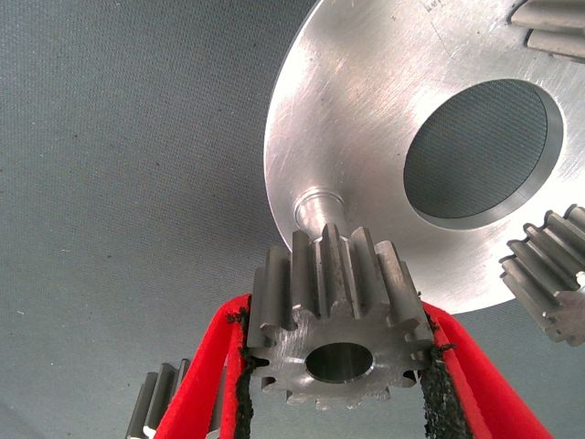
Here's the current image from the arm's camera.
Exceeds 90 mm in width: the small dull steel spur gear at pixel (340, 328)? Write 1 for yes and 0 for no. 0
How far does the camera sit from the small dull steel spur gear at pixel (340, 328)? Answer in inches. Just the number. 2.9
